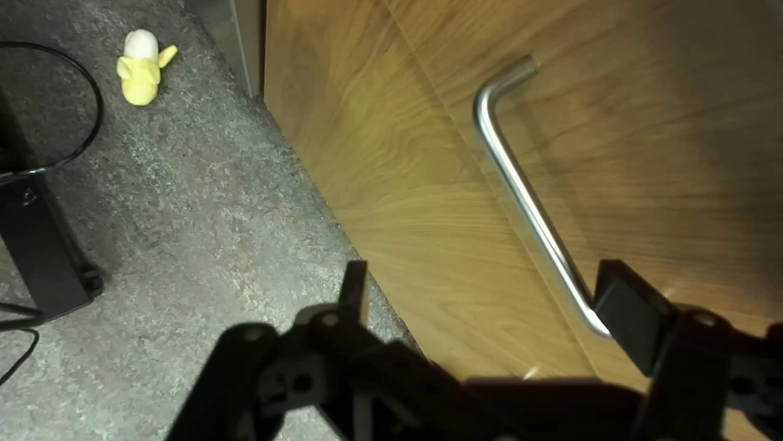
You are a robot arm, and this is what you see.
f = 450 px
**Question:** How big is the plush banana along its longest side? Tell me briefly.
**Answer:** Probably 11.5 cm.

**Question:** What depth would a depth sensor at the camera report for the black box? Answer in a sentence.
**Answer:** It's 65.3 cm away.

